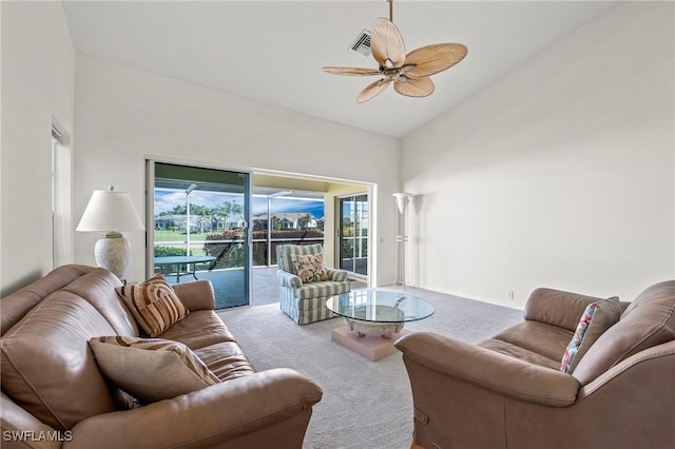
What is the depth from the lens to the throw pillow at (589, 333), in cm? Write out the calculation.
Edges: (620, 301), (559, 370)
True span across the line of sight ≈ 41.8 cm
Span in the image = sqrt((620 - 559)^2 + (370 - 301)^2) = 92 px
Focal length ≈ 290 px
Depth = focal length * true span / span in the image = 290 * 41.8 / 92 = 131.8 cm
